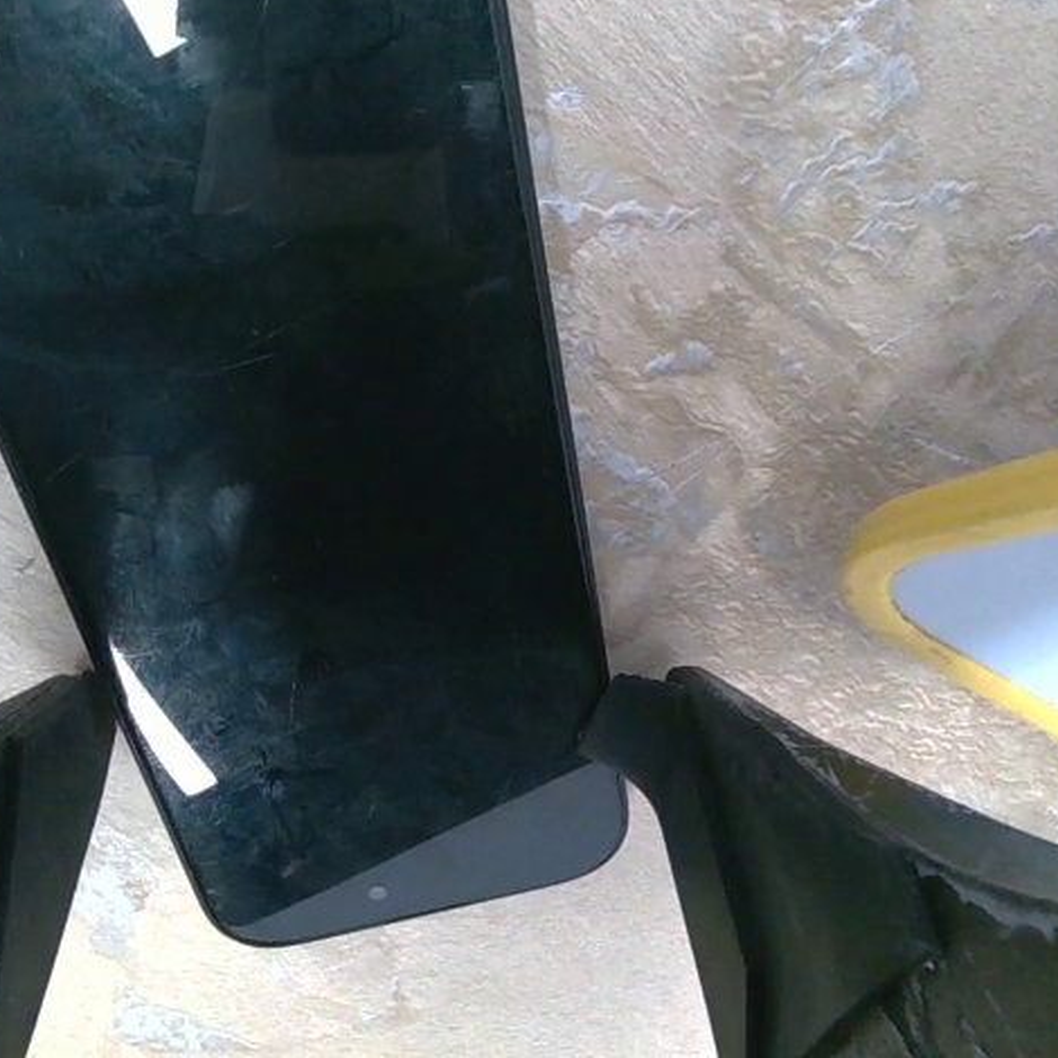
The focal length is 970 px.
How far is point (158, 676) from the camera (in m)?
0.14
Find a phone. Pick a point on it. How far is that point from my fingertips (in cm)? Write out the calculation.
Where the fingertips would meet: at (380, 691), depth ≈ 14.8 cm
Phone: at (273, 428), depth ≈ 12.7 cm
Forward = object depth − fingertip depth = 12.7 − 14.8 = -2.1 cm
Right of the fingertips ≈ -1.3 cm
Down from the fingertips ≈ -3.8 cm
Straight-line distance = √(forward² + right² + down²) = √((-2.1)² + (-1.3)² + (-3.8)²) = 4.5 cm
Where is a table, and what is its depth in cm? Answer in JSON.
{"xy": [926, 248], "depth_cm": 12.4}
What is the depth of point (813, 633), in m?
0.15
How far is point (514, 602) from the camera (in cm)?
14.2
